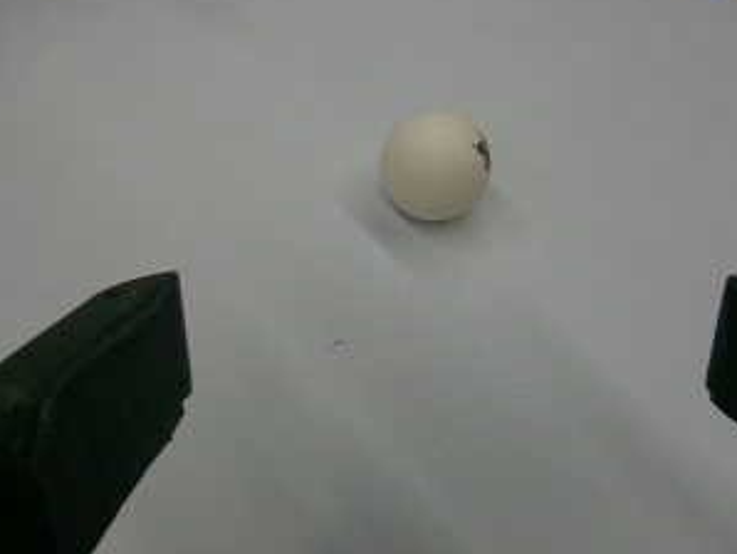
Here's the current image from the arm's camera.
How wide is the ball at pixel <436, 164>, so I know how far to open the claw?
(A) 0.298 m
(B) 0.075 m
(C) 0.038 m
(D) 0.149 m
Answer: C
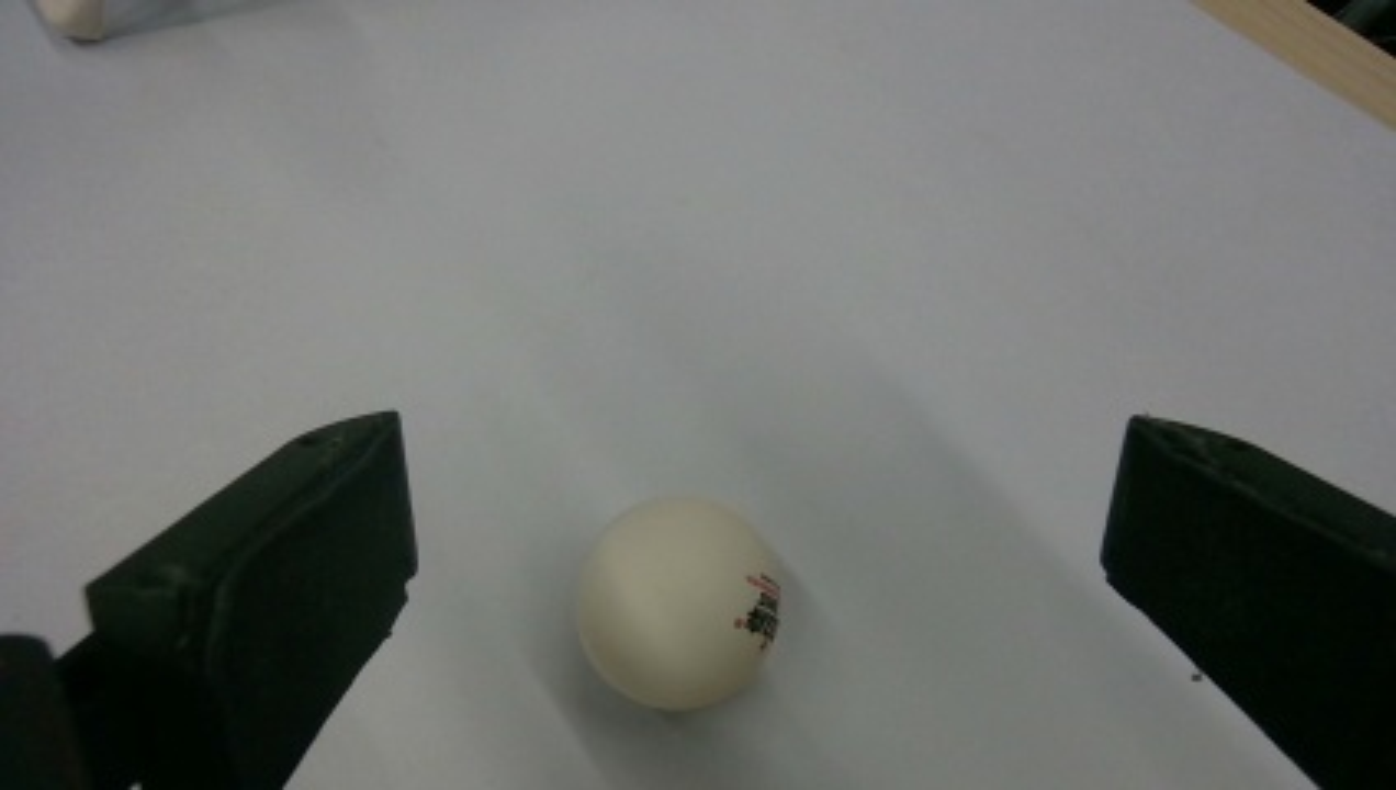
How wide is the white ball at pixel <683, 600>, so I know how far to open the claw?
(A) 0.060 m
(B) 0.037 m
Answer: B
